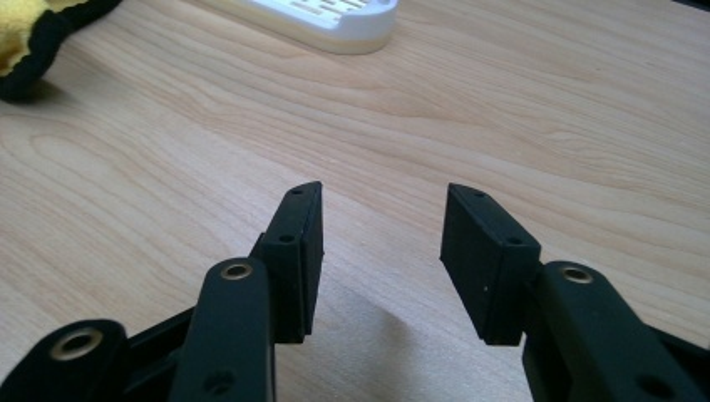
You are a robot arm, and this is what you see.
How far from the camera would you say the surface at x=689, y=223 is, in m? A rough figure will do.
Approximately 0.17 m.
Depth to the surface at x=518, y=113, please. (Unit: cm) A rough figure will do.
Approximately 21 cm.
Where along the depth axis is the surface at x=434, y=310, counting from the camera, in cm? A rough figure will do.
Approximately 13 cm.
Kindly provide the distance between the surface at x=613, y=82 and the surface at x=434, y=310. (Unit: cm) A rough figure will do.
Approximately 23 cm.
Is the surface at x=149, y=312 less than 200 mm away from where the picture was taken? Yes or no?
Yes.
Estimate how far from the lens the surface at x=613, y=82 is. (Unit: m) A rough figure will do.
Approximately 0.25 m.
